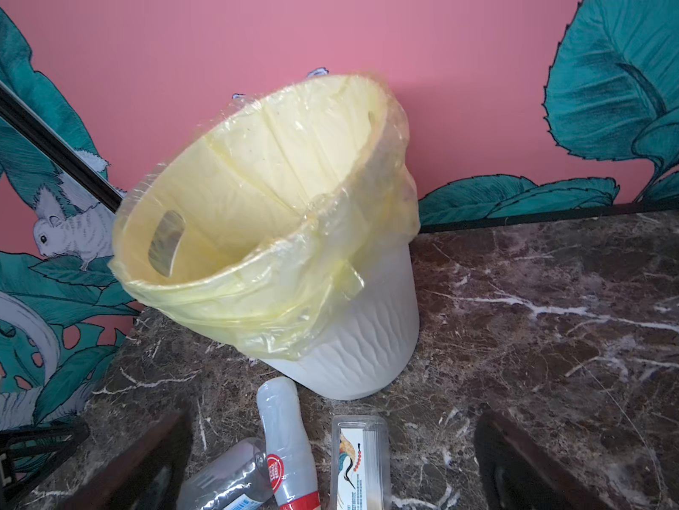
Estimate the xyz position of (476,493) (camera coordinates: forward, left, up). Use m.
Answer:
(0.294, -0.142, -0.230)

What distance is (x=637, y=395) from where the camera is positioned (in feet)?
0.982

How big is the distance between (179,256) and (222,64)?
288 millimetres

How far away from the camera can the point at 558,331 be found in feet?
1.171

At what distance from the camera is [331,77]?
0.296 meters

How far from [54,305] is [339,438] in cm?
66.1

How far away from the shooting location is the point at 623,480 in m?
0.267

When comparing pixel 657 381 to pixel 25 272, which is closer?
pixel 657 381

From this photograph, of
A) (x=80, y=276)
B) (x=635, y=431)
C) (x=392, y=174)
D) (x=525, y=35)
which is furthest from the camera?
(x=80, y=276)

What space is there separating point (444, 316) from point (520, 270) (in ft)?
0.408

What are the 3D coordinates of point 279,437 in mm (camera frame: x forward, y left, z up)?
(340, 73, -207)

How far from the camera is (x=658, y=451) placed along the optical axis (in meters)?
0.271

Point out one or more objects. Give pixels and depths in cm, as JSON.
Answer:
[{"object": "bin", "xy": [350, 344], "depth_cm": 27.6}]

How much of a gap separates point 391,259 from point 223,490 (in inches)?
12.24

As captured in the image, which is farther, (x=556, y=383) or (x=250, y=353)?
(x=556, y=383)

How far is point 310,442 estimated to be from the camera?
0.377 m

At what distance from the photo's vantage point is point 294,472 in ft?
1.045

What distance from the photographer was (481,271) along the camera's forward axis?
43.9 centimetres
